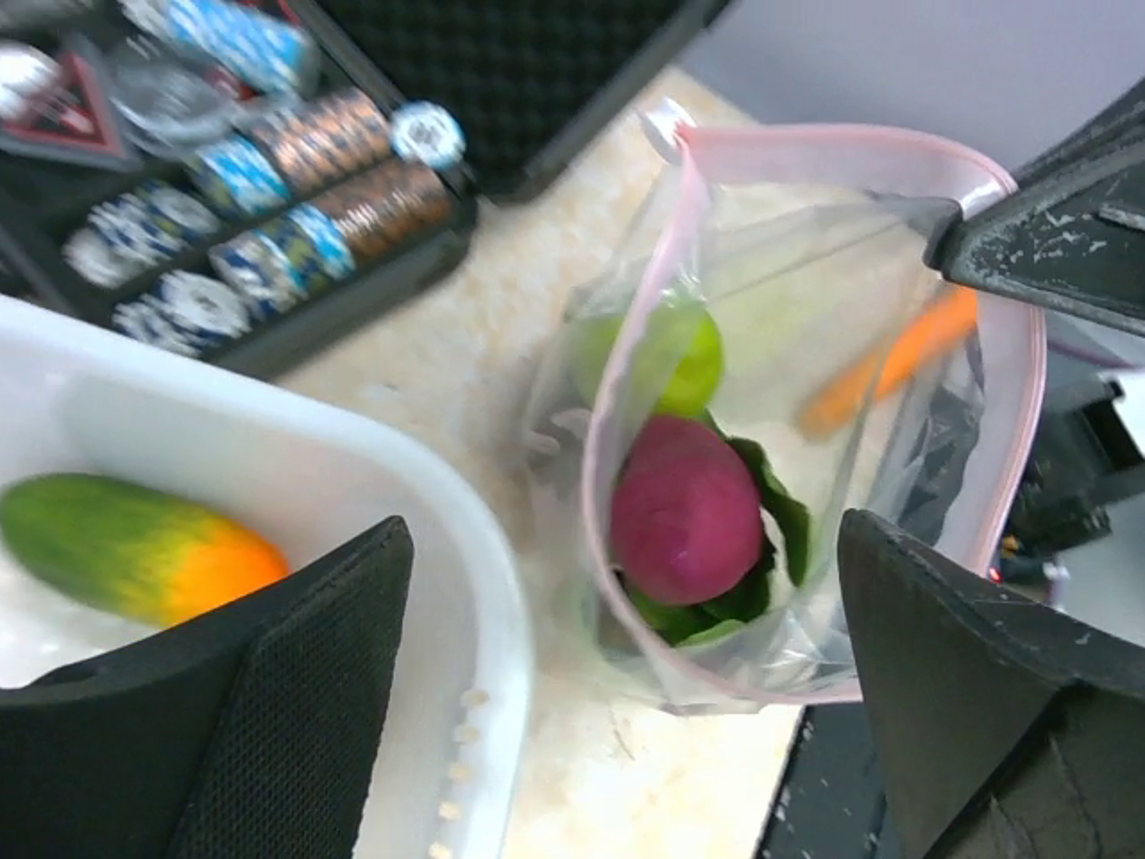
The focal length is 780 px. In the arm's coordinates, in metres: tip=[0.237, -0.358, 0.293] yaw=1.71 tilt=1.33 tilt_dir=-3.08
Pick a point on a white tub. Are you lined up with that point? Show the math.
White tub: pixel (13, 394)
Going straight down, the gripper lands at: (503, 649)
Error right in the image ~ -0.183 m
Error up in the image ~ 0.086 m
Image right, in the arm's axes = (cos(yaw), sin(yaw)) = (cos(1.71), sin(1.71)) = (-0.139, 0.990)
Image up, in the arm's axes = (-sin(yaw), cos(yaw)) = (-0.990, -0.139)
Move = error right * image right + error up * image up = -0.183 * (-0.139, 0.990) + 0.086 * (-0.990, -0.139) = (-0.060, -0.193) m
Target = tip + move = (0.237, -0.358) + (-0.060, -0.193) = (0.177, -0.551) m
Distance to move = sqrt((-0.060)**2 + (-0.193)**2) = 0.202 m
Lined up (within 0.02 m)? 0.202 >= 0.02, so no
